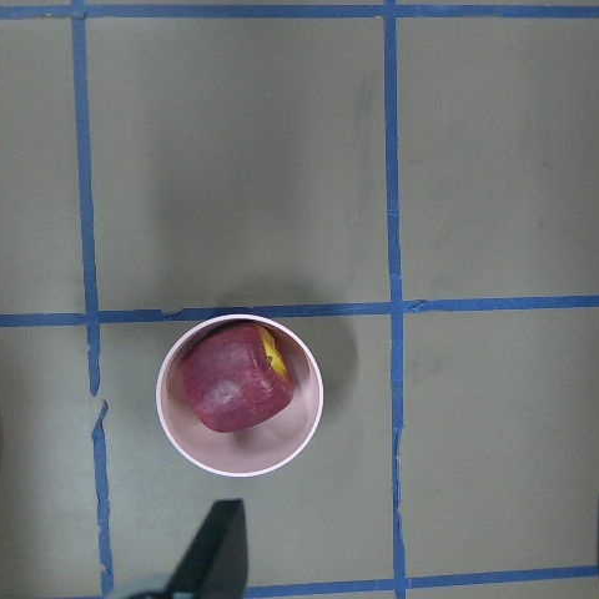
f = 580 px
how far sideways is the apple from the tool tip -> 11.2 cm to the left
how far sideways is the small deep pink bowl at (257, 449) from the tool tip -> 10.7 cm to the left
I need the approach-axis distance from the fingertips to the apple. -> 24.4 cm
How far does the hand have to reach forward to get level with the small deep pink bowl? -> 28.4 cm
